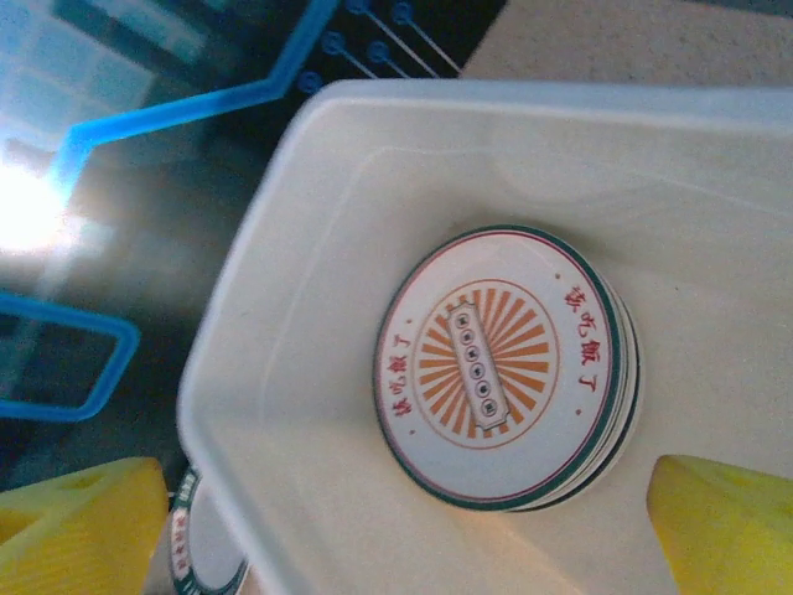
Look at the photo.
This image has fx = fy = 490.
Input: Check the distance from my fingertips to the white plastic bin at pixel 267,372. Roughly is fine.
Output: 25 cm
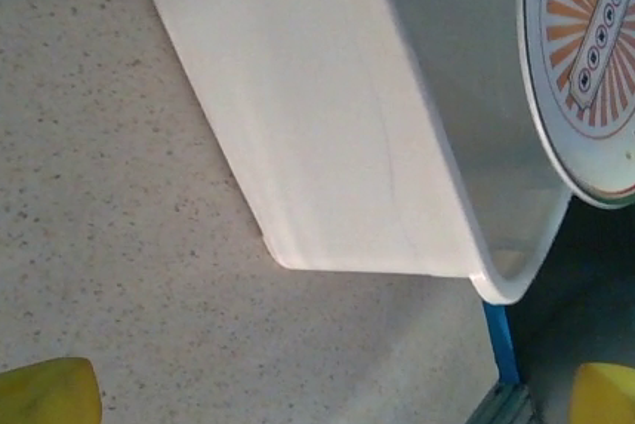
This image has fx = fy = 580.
Input: Check the distance from my fingertips to the bin at pixel 324,79. Roughly is fine.
Output: 24 cm
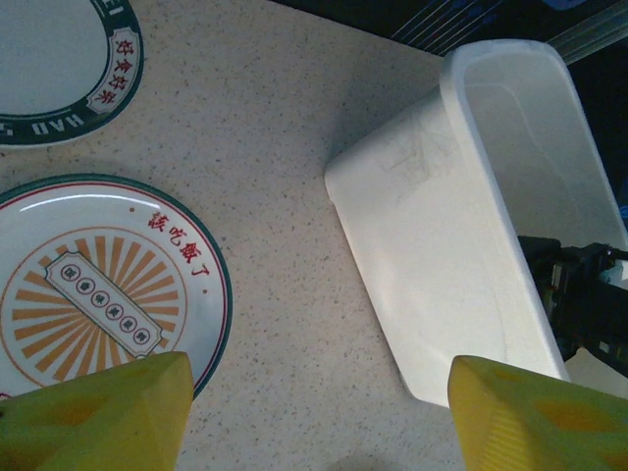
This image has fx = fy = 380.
Input: Check the distance from my fingertips to the sunburst plate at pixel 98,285. Roughly is fine.
Output: 22 cm
